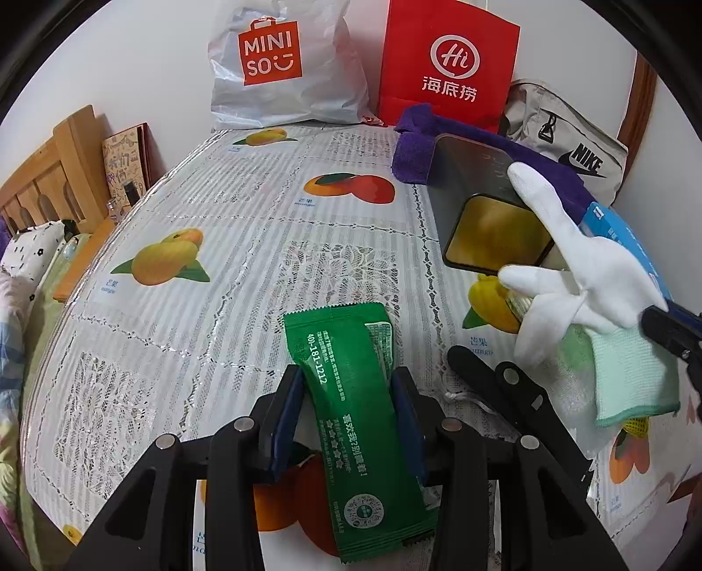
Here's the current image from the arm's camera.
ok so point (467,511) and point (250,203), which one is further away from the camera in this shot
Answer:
Point (250,203)
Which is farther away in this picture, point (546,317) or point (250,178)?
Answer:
Point (250,178)
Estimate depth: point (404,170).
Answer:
24.0 cm
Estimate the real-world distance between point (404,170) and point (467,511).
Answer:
26.9 cm
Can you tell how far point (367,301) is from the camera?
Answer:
15.6 cm
